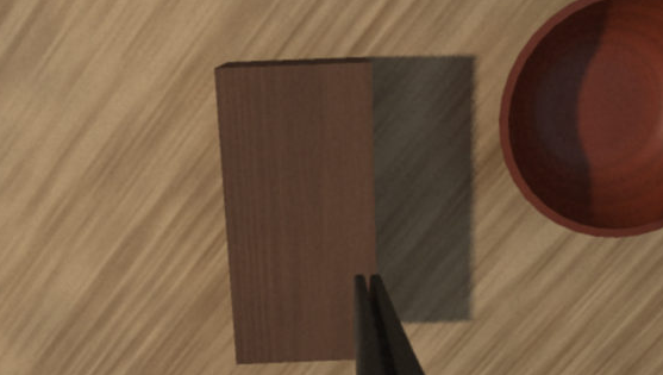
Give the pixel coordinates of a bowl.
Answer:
[626, 111]

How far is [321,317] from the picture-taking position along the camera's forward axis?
8.42 inches

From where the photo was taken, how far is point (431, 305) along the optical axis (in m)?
0.246

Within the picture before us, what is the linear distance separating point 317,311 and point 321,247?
0.075ft

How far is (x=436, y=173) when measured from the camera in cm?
23.2

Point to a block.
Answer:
[296,202]

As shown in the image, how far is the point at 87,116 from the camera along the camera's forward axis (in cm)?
22.4

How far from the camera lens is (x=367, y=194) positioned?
203 mm

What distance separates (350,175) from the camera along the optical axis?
0.660 feet

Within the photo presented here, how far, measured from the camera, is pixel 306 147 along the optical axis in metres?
0.198

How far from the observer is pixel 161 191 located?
0.232m

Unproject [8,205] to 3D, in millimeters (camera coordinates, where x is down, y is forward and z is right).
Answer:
(7, 232, -119)

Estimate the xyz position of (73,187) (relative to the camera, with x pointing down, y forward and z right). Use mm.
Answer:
(0, 231, -95)
